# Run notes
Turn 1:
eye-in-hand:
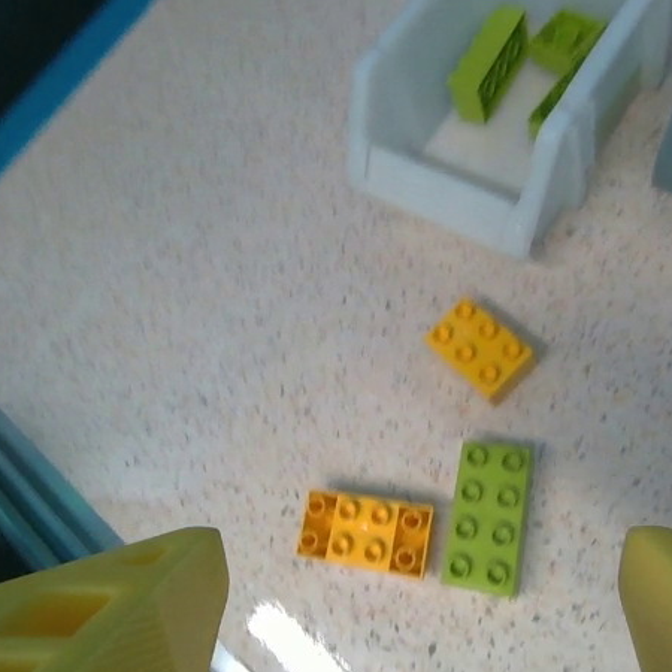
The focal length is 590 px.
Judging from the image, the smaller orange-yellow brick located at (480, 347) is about 4.9cm long.
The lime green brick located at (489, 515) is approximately 3.2cm in width.
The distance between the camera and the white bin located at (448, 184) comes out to 30.0cm.
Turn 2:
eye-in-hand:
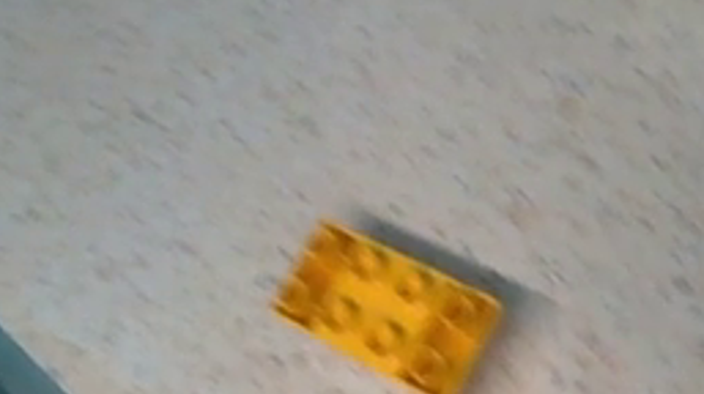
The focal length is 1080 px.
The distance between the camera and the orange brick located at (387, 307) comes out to 29.1cm.
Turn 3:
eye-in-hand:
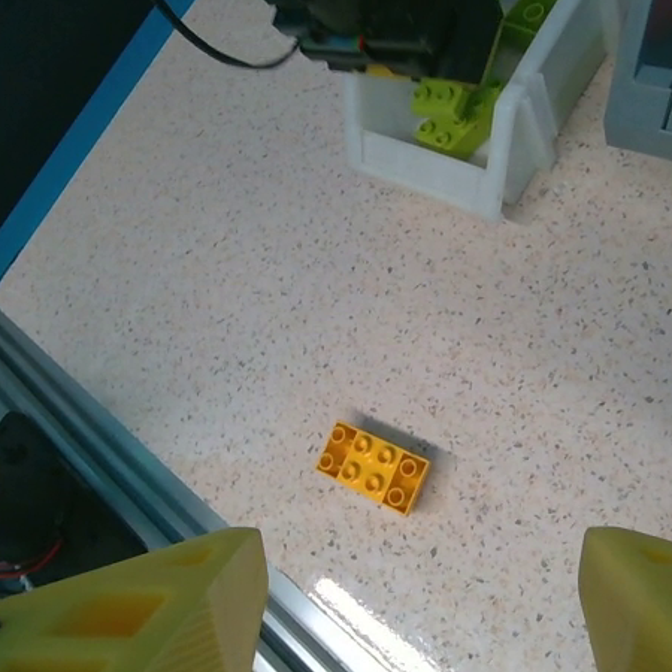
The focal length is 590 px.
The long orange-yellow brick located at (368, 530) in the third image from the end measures 3.2cm across.
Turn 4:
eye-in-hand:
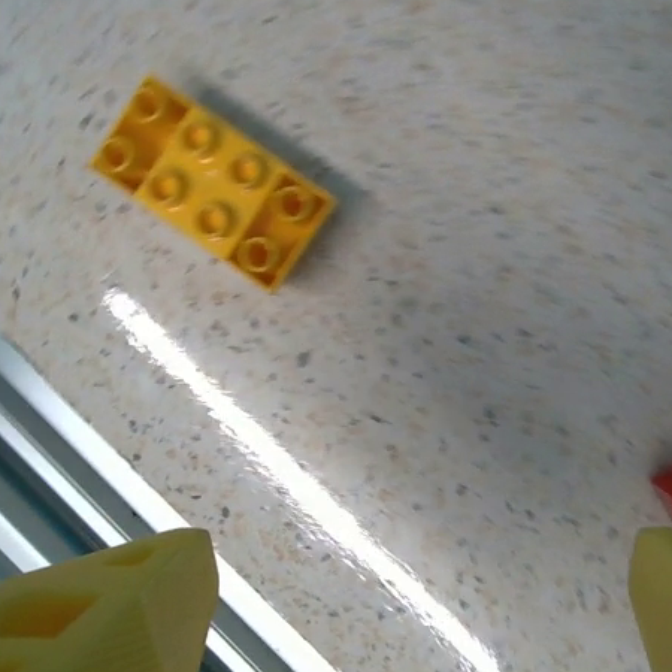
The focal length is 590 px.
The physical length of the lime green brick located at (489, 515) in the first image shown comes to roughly 6.4cm.
